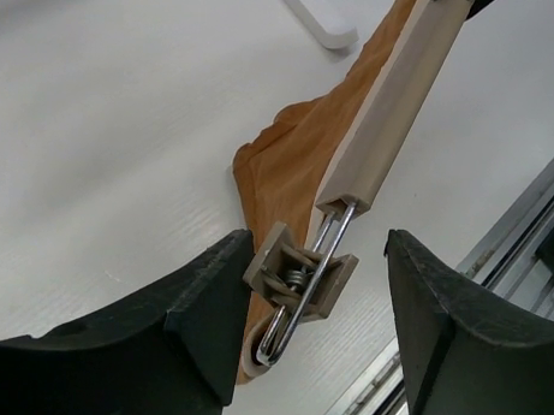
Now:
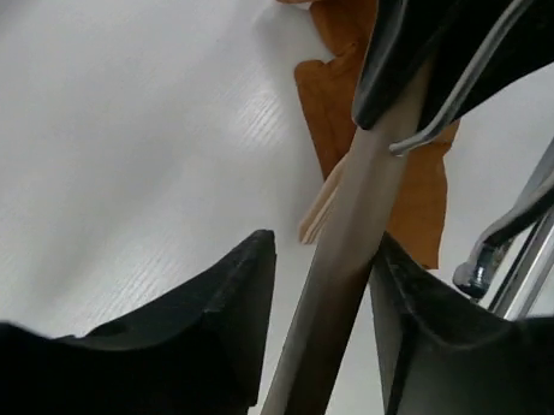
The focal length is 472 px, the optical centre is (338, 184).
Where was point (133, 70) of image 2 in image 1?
[179, 54]
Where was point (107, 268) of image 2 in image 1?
[107, 201]
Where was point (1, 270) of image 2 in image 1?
[14, 175]
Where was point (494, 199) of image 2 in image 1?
[455, 240]
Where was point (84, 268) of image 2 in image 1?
[87, 195]
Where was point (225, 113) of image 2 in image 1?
[244, 107]
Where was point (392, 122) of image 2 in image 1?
moved
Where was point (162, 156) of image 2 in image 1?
[183, 125]
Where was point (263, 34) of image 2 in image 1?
[290, 59]
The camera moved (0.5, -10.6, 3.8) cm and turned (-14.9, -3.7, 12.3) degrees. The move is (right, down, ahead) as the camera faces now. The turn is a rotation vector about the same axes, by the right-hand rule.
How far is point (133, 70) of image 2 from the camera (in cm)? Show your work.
Match in image 1: (179, 54)
Lens distortion: small
Corrected for the turn = (179, 54) rotated by (14.9, 3.7, -12.3) degrees = (158, -47)
Shift in y = -47 - 70 = -117 px
Pixels from centre = -47 - 184 = -231 px
Depth = (focal length * move down - pixels from centre * move ahead) / shift = (472 * (-10.6) - (-231) * 3.8) / (-117) = (-5003.2 - (-877.8)) / (-117) = -4125.4 / (-117) = 35.3 cm
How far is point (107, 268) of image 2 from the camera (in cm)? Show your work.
Match in image 1: (107, 201)
Lens distortion: small
Corrected for the turn = (107, 201) rotated by (14.9, 3.7, -12.3) degrees = (137, 124)
Shift in y = 124 - 268 = -144 px
Pixels from centre = 124 - 184 = -60 px
Depth = (focal length * move down - pixels from centre * move ahead) / shift = (472 * (-10.6) - (-60) * 3.8) / (-144) = (-5003.2 - (-228)) / (-144) = -4775.2 / (-144) = 33.2 cm
